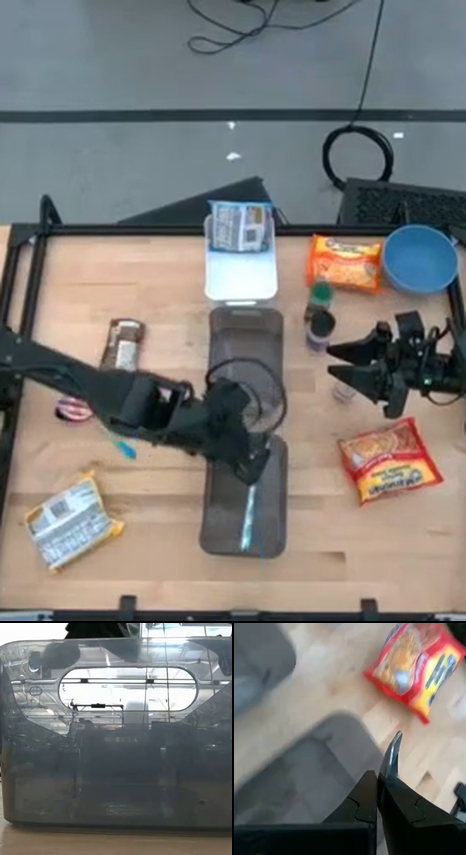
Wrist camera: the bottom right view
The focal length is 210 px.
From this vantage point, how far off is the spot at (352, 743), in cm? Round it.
28 cm
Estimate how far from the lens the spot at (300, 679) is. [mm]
251 mm
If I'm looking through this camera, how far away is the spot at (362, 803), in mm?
69 mm
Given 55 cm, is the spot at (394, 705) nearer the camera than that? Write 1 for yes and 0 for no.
1
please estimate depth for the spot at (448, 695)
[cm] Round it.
39 cm
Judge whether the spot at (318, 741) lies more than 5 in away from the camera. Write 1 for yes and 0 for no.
1
